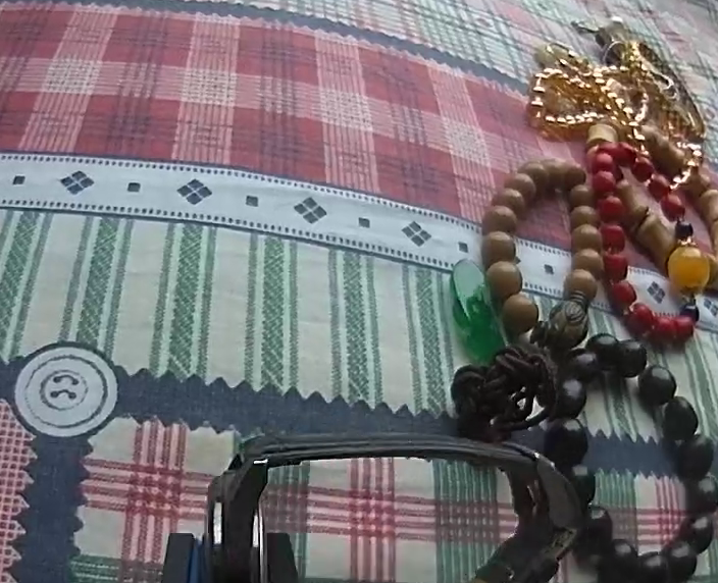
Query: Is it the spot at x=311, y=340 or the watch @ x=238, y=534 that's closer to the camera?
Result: the watch @ x=238, y=534
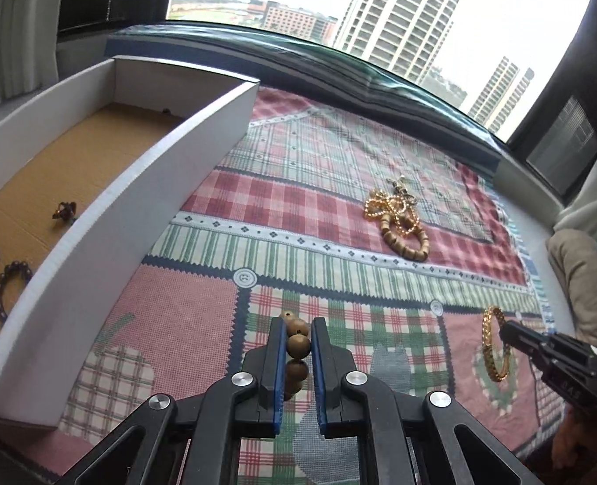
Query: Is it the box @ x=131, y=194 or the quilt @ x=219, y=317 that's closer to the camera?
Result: the box
